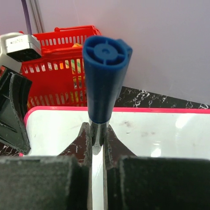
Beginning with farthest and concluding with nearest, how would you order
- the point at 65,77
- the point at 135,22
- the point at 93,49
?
the point at 135,22 → the point at 65,77 → the point at 93,49

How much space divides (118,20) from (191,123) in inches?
20.15

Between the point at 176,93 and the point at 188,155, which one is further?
the point at 176,93

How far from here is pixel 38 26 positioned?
80.7 centimetres

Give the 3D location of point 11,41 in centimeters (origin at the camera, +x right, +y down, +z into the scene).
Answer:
(-13.7, -9.2, 24.5)

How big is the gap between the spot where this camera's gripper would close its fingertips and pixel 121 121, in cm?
9.8

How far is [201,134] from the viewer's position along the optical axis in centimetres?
22.5

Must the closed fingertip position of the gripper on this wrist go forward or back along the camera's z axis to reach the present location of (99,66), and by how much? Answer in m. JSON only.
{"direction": "back", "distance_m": 0.102}

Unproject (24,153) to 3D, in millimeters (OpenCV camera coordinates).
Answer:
(-119, 71, 249)

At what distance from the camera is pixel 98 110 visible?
0.246 ft

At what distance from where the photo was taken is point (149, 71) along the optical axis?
654 millimetres

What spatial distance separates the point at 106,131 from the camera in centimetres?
11.0

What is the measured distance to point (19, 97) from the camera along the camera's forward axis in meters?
0.275

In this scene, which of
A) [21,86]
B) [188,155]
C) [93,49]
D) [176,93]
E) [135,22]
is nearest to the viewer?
[93,49]

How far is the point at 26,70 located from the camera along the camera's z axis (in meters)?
0.460

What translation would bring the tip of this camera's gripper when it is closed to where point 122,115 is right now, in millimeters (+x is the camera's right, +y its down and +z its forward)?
(30, -6, 97)

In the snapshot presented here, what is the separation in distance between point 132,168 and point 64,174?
0.016 m

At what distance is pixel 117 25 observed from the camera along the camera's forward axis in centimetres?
62.8

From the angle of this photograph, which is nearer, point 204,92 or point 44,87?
point 44,87

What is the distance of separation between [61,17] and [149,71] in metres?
0.451

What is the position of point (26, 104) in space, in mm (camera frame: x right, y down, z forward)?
(-134, -1, 287)

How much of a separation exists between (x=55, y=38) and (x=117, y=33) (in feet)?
0.799

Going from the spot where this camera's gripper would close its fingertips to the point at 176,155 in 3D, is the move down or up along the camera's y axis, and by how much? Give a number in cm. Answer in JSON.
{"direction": "down", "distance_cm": 4.5}

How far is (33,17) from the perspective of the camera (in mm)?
782

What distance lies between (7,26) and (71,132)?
0.689m

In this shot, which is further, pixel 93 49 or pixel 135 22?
pixel 135 22

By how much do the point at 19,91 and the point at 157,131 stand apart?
0.218 m
